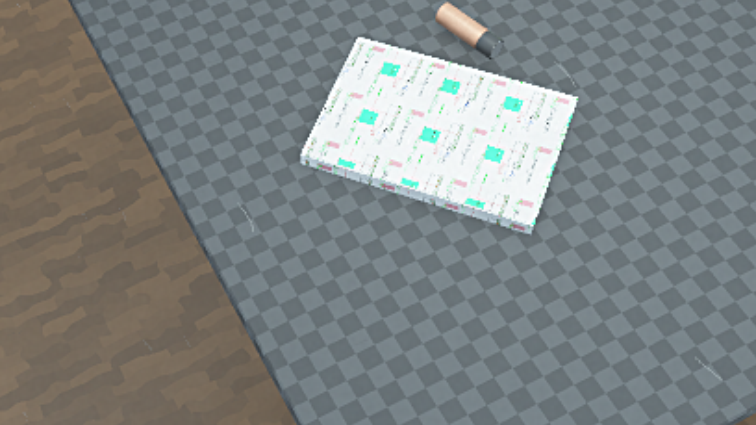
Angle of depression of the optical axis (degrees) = 57 degrees
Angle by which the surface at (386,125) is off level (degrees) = 0 degrees
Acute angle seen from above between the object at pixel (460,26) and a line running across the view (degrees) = 44 degrees
